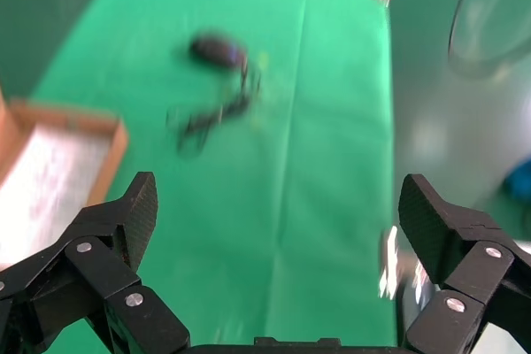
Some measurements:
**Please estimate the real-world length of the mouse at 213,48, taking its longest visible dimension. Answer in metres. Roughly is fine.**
0.09m

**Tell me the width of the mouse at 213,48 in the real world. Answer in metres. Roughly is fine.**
0.05m

